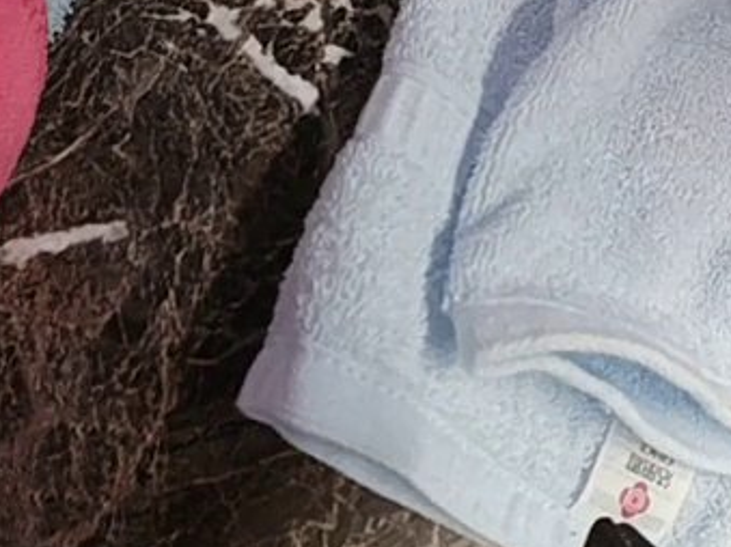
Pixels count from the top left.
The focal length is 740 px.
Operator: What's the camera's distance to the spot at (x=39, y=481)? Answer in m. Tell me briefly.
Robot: Close to 0.157 m.
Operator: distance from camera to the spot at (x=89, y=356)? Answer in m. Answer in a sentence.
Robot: I'd estimate 0.162 m.
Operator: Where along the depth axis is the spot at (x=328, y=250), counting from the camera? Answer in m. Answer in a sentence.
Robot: The camera is 0.145 m from the spot at (x=328, y=250).
